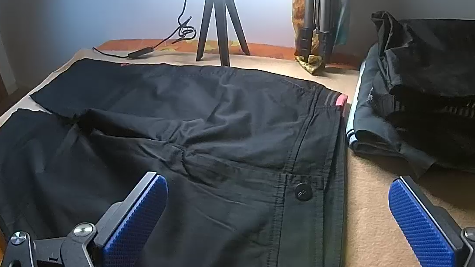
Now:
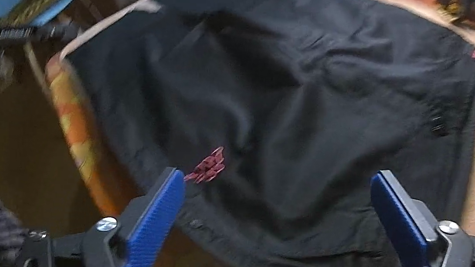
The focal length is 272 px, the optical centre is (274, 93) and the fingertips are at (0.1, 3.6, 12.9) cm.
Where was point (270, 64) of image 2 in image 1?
[136, 164]
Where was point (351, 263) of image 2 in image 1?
out of view
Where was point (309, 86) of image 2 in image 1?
[172, 181]
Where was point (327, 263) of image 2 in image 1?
out of view
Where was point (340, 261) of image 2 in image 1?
out of view
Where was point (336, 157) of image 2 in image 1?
[207, 247]
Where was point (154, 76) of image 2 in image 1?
[42, 187]
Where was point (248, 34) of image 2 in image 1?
[114, 135]
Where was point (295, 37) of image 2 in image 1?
[154, 133]
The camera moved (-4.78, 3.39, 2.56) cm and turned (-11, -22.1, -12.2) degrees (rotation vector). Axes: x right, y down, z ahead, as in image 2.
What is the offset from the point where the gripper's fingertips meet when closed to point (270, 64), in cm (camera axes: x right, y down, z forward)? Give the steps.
Match in image 1: (136, 164)
Lens distortion: too large to triangulate
Depth ≈ 29.6 cm
Right of the camera = (x - centre x) * depth / focal length = (270 - 274) * 29.6 / 272 = -0.4 cm
Down from the camera = (y - centre y) * depth / focal length = (64 - 93) * 29.6 / 272 = -3.2 cm
From the fingertips = (right, down, depth) - fingertips = (-0.4, -3.2, 29.6) - (0.1, 3.6, 12.9) = (-0.5, -6.8, 16.7) cm
Between the fingers? no
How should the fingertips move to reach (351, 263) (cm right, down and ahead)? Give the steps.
Match in image 1: out of view, so can't triangulate
Depth ≈ 14.5 cm
Right of the camera ≈ 5.0 cm
Down from the camera ≈ 10.9 cm
From the fingertips = (right, down, depth) - fingertips = (5.0, 10.9, 14.5) - (0.1, 3.6, 12.9) = (4.9, 7.3, 1.6) cm
Between the fingers? no
